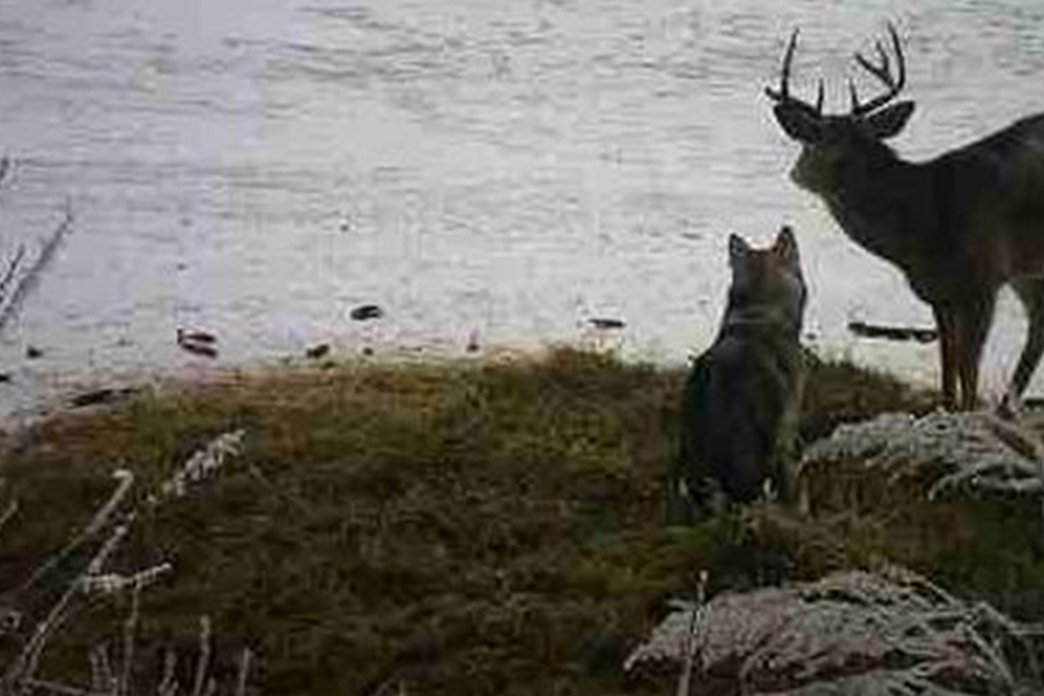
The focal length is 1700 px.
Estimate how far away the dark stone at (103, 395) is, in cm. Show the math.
Opposite edges: (69, 401), (137, 390)
True size ≈ 33.8 cm
Size in the image = √((137 − 69)² + (401 − 390)²) = 69 px
Depth = focal length × true size / size in the image = 1700 × 33.8 / 69 = 832.8 cm
